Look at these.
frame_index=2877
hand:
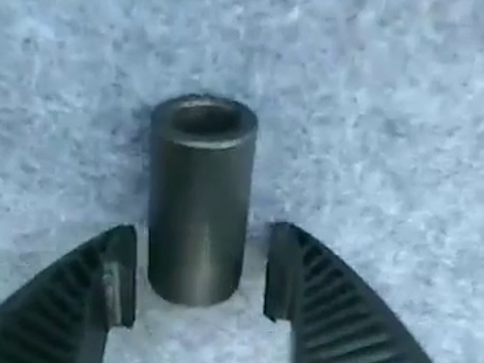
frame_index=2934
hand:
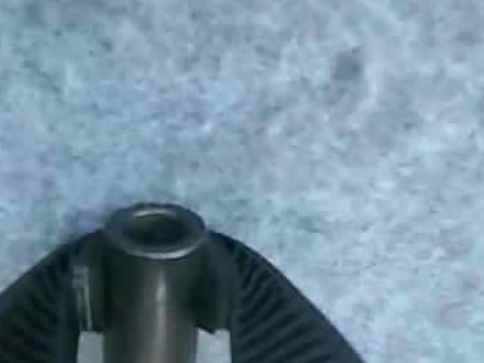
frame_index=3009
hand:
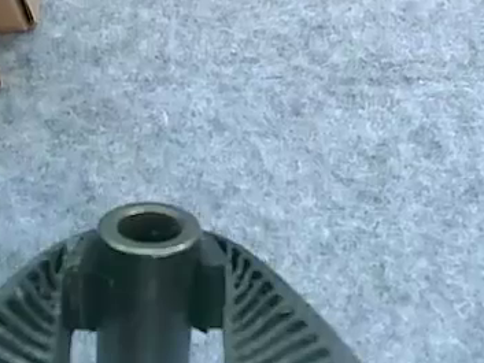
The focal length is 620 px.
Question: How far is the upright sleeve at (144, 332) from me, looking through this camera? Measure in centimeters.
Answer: 11.5

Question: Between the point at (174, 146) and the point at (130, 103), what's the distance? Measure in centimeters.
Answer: 2.1

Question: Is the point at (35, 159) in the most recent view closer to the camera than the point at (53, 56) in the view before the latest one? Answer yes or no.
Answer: No

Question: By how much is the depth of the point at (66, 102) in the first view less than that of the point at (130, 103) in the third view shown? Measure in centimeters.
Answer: 9.6

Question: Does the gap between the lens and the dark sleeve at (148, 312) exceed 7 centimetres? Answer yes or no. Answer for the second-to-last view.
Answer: Yes

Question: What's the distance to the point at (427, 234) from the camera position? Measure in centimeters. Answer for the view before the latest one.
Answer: 14.0

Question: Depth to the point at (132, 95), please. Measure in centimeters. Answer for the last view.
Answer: 20.5

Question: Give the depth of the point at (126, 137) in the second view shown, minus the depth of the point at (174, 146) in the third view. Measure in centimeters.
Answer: -7.5

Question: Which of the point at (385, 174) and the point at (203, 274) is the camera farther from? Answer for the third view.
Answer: point at (385, 174)

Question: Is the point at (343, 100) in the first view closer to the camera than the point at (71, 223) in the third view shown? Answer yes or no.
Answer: Yes

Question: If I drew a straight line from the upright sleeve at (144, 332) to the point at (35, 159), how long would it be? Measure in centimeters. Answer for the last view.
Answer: 10.7

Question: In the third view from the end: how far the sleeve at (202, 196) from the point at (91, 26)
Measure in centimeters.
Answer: 3.4

